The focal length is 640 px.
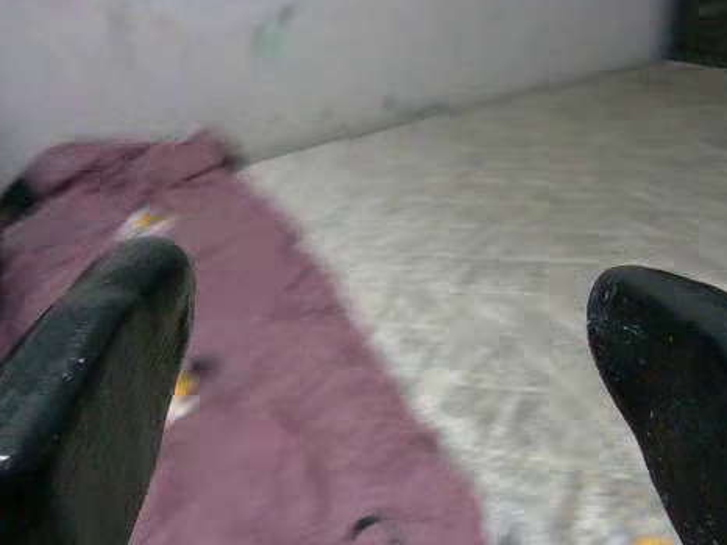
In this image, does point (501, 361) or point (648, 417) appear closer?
point (648, 417)

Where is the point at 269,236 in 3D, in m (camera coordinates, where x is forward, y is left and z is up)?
(1.022, 0.153, 0.058)

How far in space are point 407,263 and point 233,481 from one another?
0.450 m

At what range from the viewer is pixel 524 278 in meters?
0.891

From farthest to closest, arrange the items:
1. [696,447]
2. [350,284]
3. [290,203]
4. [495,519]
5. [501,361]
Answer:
[290,203], [350,284], [501,361], [495,519], [696,447]

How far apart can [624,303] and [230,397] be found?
66.7 cm

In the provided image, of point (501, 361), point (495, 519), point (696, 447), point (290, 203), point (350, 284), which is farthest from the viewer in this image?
point (290, 203)

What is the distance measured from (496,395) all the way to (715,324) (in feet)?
2.140

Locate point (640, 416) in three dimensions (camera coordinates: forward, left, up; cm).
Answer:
(9.1, -3.9, -2.0)

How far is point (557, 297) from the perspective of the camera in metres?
0.844

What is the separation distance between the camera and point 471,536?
52.5cm

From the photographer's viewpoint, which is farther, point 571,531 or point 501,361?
point 501,361

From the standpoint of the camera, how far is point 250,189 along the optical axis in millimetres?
1186

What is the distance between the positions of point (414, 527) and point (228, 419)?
248 millimetres

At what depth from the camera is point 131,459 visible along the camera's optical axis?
79mm

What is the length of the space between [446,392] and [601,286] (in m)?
0.634

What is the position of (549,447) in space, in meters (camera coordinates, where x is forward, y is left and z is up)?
(0.637, -0.184, -0.172)

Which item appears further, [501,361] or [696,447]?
[501,361]

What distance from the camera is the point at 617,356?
0.096 meters

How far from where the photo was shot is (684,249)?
0.912 meters

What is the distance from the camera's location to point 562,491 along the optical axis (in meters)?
0.593

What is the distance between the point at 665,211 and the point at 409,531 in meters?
0.722

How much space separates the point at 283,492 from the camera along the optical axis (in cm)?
59.5
